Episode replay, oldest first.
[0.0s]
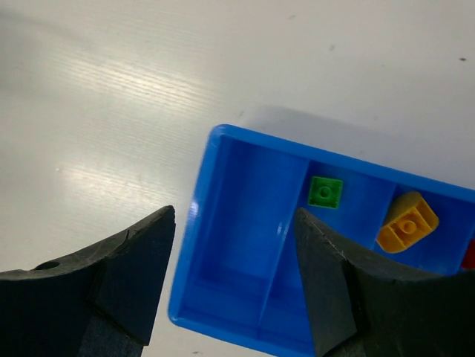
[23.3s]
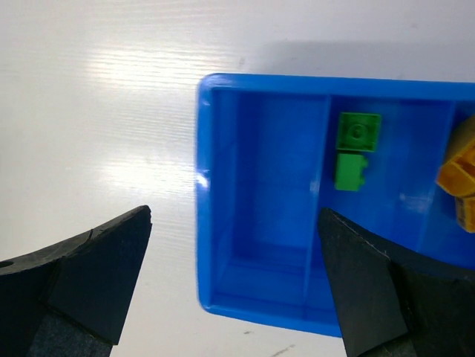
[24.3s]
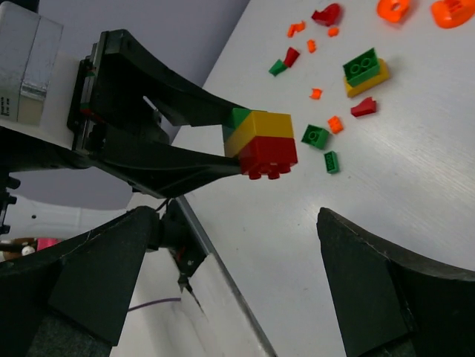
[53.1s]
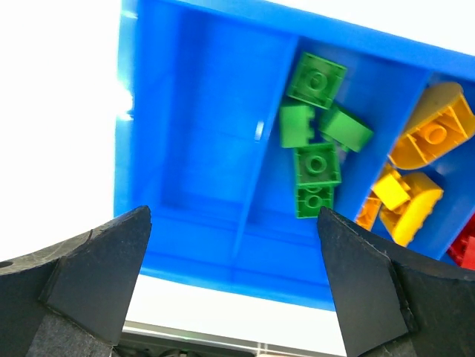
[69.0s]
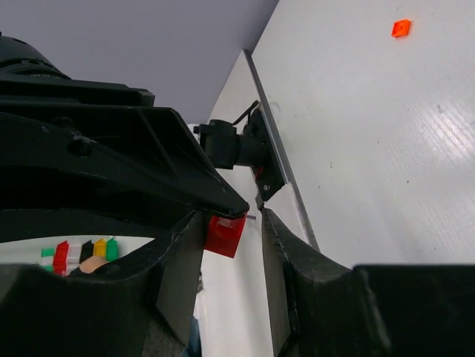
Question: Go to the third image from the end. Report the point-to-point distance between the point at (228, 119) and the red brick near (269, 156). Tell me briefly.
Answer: I'd say 6.7 centimeters.

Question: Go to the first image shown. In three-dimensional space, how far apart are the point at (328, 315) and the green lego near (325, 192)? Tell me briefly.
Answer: Somewhere around 23.4 centimeters.

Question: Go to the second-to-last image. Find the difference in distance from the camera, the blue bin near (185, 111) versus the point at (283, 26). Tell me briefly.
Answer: Close to 10.5 centimeters.

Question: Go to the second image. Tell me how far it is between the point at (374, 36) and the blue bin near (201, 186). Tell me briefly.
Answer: That's roughly 19.3 centimeters.

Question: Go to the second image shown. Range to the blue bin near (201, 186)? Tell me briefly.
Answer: Somewhere near 22.4 centimeters.

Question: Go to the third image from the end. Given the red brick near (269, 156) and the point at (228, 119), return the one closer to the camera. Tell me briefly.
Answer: Should be the red brick near (269, 156).

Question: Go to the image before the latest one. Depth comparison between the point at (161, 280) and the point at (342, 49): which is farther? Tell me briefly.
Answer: That's the point at (161, 280).

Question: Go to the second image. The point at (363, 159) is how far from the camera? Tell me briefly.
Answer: It's 24.5 centimeters away.

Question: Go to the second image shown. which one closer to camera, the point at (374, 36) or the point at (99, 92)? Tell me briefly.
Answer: I'd say the point at (374, 36).

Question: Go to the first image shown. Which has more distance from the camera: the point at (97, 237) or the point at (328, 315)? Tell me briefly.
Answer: The point at (97, 237) is more distant.

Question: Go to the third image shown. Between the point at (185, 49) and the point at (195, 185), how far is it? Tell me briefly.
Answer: They're about 61.1 centimeters apart.

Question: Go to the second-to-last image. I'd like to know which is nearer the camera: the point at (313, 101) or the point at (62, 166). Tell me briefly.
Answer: The point at (313, 101).

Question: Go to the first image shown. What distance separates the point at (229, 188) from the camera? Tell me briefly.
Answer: About 33.9 centimeters from the camera.

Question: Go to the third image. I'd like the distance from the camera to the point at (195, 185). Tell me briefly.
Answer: Looks like 24.7 centimeters.

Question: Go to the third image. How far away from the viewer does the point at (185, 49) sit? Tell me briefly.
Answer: 74.6 centimeters.

